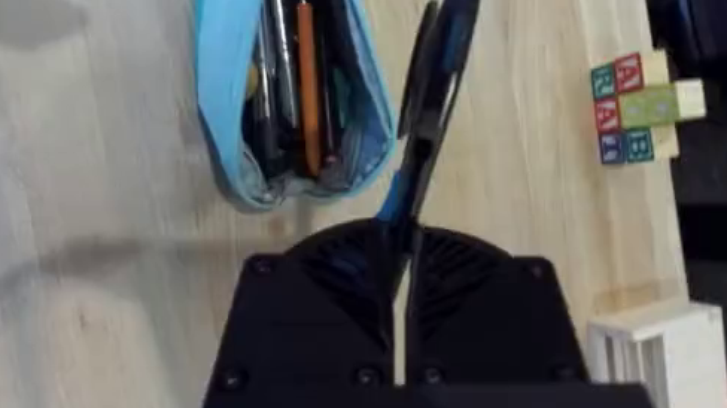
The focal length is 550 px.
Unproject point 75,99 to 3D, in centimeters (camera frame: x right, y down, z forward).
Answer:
(-17.8, -6.5, 34.6)

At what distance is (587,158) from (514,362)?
1.332 ft

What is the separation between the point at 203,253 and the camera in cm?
37.3

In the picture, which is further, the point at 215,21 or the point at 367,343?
the point at 215,21

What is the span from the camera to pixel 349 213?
0.41 m

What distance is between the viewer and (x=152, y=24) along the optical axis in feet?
1.19

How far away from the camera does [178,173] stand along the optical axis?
0.37 meters

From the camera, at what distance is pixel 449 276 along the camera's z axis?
163 mm

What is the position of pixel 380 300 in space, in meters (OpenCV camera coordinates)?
(0.005, 0.028, 0.157)

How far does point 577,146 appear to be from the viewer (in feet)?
1.60

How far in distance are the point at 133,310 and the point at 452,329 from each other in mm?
276

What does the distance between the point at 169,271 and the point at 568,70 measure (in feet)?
1.23

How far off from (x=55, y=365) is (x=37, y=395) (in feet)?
0.06

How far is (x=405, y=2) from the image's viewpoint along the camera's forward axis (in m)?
0.43

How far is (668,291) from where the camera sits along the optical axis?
53.0 cm

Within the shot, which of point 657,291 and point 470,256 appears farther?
point 657,291

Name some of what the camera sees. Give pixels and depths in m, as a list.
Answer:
- blue cap (437,60): 0.154 m

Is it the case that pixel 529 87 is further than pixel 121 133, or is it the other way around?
pixel 529 87
